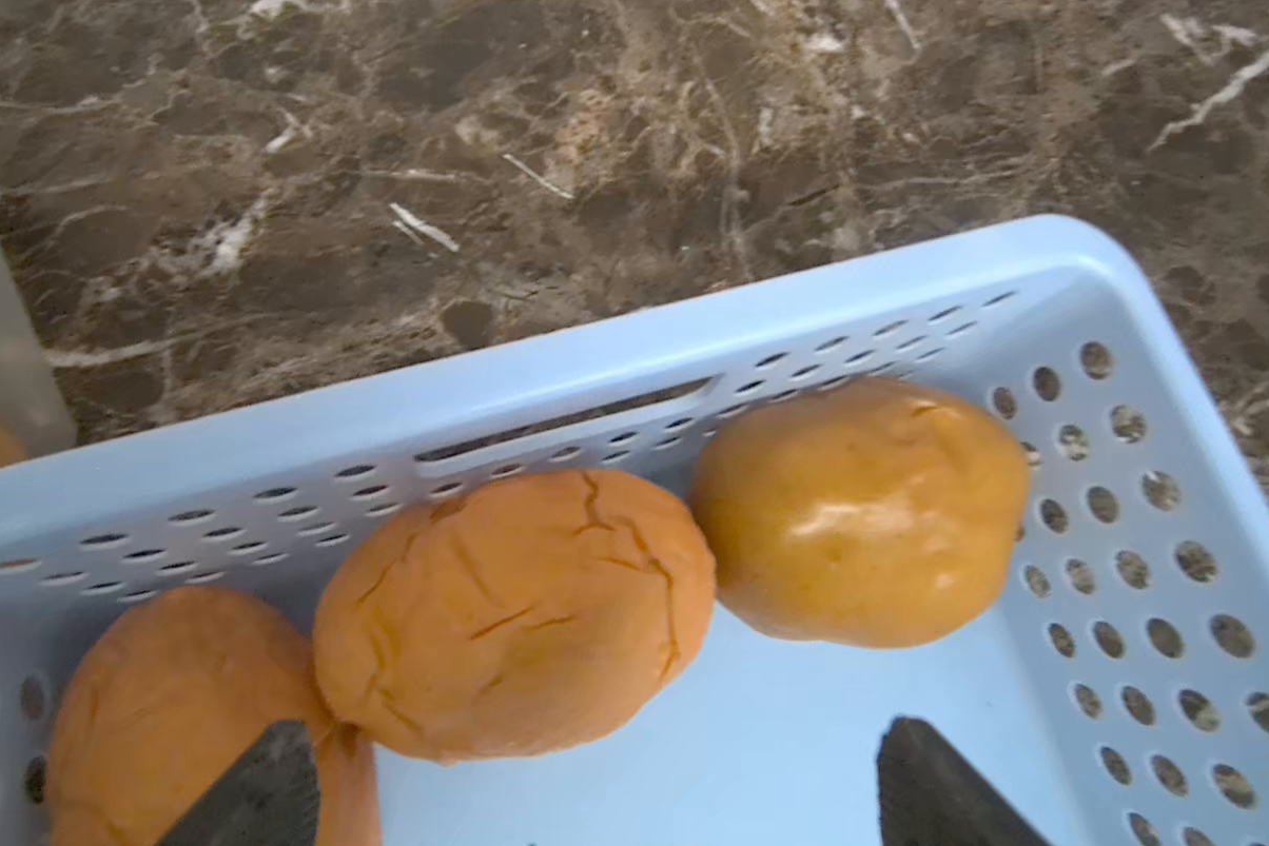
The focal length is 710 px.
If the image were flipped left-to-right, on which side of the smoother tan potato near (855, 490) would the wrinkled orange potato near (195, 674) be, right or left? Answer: right
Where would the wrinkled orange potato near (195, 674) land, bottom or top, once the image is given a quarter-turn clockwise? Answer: top
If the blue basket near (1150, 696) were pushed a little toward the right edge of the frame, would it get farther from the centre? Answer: yes
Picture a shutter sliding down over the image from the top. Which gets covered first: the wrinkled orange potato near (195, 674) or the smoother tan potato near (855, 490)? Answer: the smoother tan potato
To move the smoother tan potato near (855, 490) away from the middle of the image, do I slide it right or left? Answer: right
